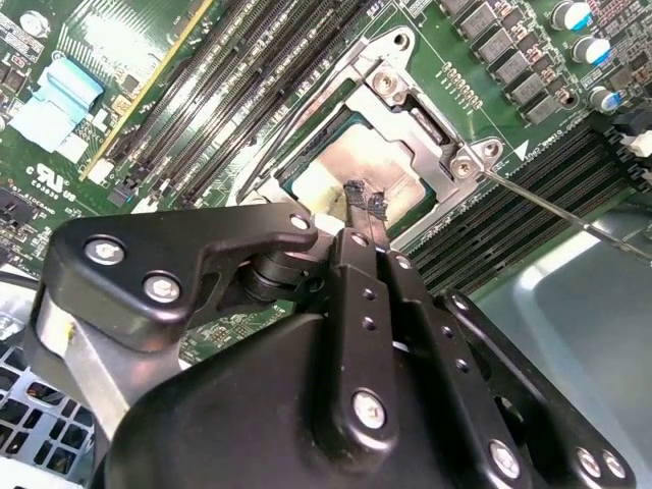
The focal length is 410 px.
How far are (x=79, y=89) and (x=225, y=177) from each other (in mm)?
59

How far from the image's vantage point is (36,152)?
6.26 inches

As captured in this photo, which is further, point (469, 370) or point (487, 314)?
point (487, 314)

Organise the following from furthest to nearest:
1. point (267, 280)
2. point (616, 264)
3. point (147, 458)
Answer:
point (616, 264)
point (267, 280)
point (147, 458)

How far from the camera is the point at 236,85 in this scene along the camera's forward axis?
0.472 feet

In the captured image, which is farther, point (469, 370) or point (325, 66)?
point (325, 66)

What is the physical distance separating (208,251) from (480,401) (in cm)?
6.1

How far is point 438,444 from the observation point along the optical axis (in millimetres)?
71

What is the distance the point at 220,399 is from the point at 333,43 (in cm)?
12.2

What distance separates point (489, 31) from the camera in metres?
0.135

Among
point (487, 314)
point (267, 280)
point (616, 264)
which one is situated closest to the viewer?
point (267, 280)

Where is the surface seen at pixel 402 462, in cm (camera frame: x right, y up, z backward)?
(1.3, -3.5, -6.4)

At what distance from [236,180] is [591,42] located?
135 mm

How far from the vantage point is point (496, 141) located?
0.517 ft

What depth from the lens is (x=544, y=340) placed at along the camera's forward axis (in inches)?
6.61

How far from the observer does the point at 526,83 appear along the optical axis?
0.140 metres

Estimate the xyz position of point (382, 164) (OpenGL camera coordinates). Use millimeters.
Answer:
(22, 30, -156)

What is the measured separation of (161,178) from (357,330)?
0.383 feet

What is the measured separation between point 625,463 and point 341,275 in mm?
71

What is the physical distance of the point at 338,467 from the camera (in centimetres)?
5.9

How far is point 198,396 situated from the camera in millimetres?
59

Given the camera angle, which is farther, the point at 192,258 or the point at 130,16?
the point at 130,16

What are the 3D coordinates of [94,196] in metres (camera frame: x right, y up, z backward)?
(-0.098, 0.020, -0.170)
